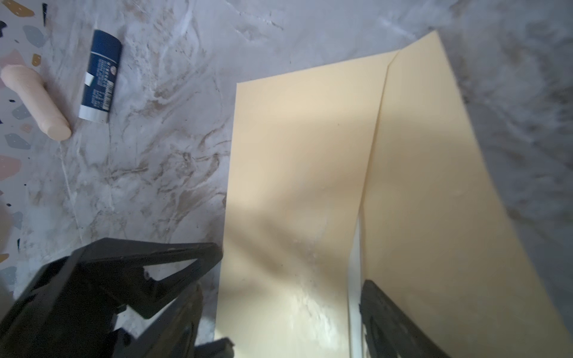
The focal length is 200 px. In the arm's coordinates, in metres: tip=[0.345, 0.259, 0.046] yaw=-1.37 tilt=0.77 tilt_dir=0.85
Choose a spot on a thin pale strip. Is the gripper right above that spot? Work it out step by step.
Thin pale strip: pixel (353, 291)
Going straight down, the gripper lands at: (305, 272)
Offset right in the picture ≈ 0.027 m
Offset up in the picture ≈ -0.006 m
Picture right, in the arm's axes = (cos(yaw), sin(yaw)) = (cos(-1.37), sin(-1.37)) = (0.199, -0.980)
Picture up, in the arm's axes = (-sin(yaw), cos(yaw)) = (0.980, 0.199)
Move = offset right × picture right + offset up × picture up = 0.027 × (0.199, -0.980) + (-0.006) × (0.980, 0.199) = (-0.001, -0.028) m
Target = tip + move = (0.345, 0.259) + (-0.001, -0.028) = (0.344, 0.231) m
Distance to move = √((-0.001)² + (-0.028)²) = 0.028 m
Lined up (within 0.02 m)? 0.028 ≥ 0.02, so no
